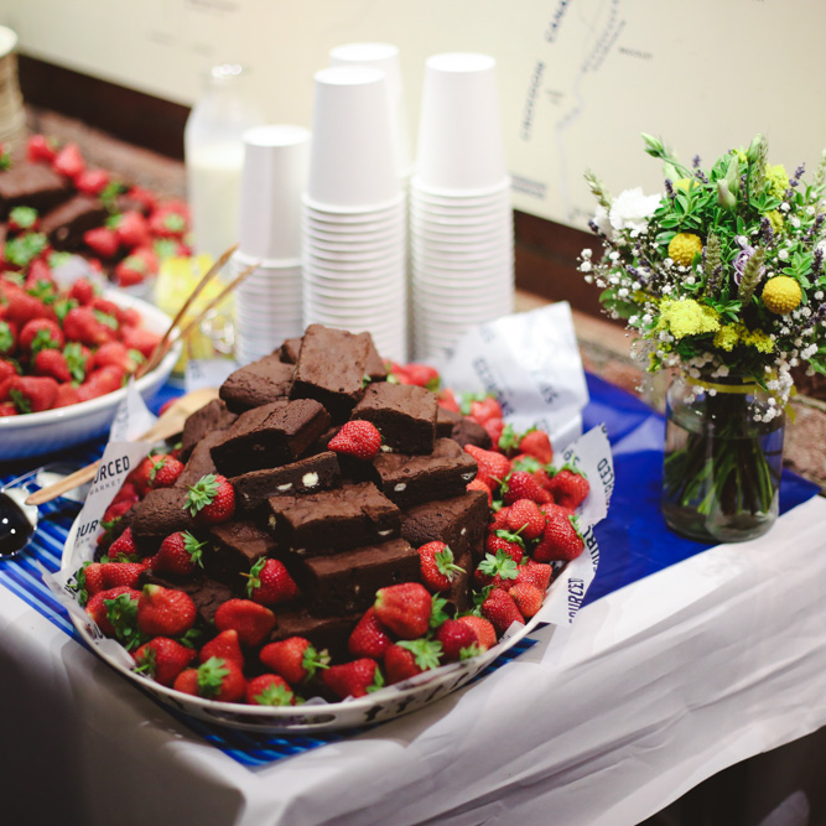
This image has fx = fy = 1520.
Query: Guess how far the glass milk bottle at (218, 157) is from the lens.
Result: 152.9 centimetres
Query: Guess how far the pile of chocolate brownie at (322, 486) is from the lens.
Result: 104.2 centimetres
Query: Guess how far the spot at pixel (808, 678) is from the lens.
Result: 115.0 centimetres
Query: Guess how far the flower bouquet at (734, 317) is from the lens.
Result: 103.5 centimetres
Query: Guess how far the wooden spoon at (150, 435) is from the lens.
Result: 121.8 centimetres
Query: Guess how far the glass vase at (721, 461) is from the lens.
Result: 111.9 centimetres
